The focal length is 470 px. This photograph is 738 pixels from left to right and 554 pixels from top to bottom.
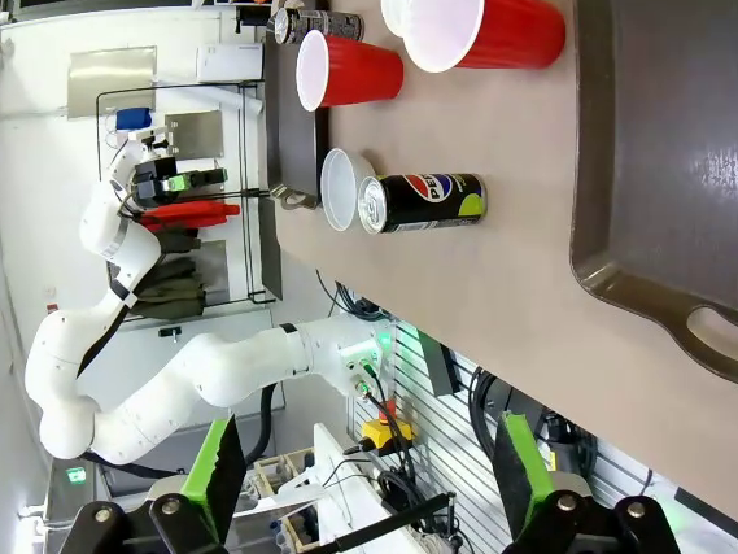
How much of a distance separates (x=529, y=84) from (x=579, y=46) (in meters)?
0.085

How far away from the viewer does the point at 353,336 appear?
0.964 m

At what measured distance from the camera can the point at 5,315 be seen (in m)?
3.202

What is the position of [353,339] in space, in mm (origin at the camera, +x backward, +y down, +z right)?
(-961, 128, -32)

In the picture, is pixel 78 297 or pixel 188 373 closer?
pixel 188 373

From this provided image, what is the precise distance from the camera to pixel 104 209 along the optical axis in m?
0.775

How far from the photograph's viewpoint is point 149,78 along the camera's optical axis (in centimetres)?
352.8

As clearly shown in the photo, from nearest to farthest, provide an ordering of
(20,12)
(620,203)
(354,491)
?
(620,203), (354,491), (20,12)

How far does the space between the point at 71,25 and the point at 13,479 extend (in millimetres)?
3832

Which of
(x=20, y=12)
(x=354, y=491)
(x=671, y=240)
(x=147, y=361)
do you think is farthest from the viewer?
(x=147, y=361)

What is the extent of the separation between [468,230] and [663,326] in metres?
0.243

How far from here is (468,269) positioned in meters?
0.483

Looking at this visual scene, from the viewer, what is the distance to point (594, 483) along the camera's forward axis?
1.697 ft

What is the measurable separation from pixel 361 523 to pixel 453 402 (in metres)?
0.508

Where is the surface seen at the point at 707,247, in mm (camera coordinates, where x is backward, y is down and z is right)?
(-251, -22, 220)

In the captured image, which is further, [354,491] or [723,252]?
[354,491]

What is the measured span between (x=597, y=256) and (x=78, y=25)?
4426mm

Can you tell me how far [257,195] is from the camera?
14.077 ft

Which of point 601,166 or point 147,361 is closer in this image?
point 601,166

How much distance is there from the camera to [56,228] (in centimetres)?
345.5

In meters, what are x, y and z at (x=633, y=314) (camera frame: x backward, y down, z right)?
(-0.313, 0.026, 0.198)

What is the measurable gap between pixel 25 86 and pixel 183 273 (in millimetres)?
2345

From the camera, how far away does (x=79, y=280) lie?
11.976 ft
